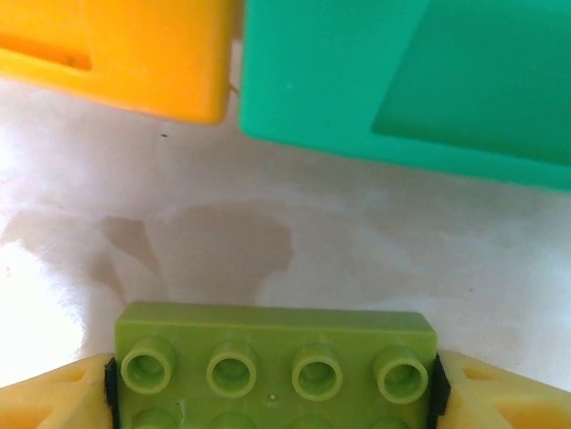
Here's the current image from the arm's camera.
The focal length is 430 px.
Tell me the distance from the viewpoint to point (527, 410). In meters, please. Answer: 0.072
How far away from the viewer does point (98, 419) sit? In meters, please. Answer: 0.081
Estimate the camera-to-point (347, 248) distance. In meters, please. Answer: 0.090
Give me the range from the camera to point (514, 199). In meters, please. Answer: 0.089
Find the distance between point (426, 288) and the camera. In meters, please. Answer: 0.092
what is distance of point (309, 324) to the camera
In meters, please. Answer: 0.084
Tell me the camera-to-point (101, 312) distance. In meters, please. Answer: 0.092
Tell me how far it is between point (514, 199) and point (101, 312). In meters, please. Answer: 0.090
